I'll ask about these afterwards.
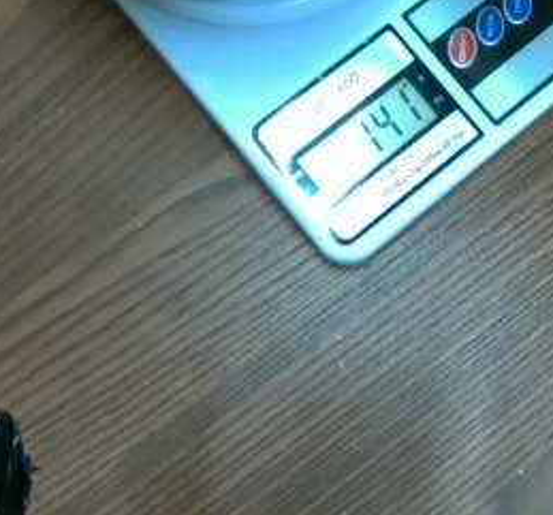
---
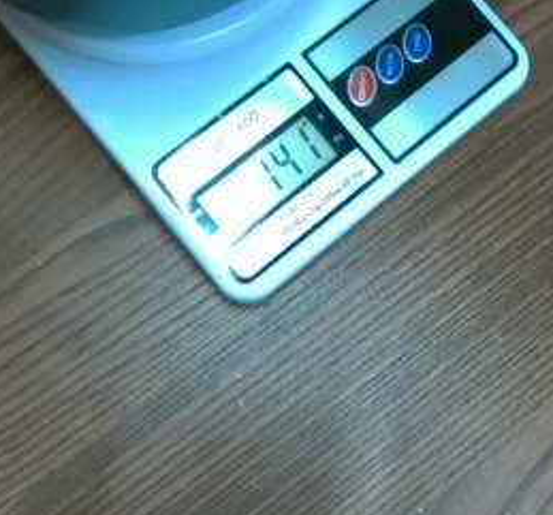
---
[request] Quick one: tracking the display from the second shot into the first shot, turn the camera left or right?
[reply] right
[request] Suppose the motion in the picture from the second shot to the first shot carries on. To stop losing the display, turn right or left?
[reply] right
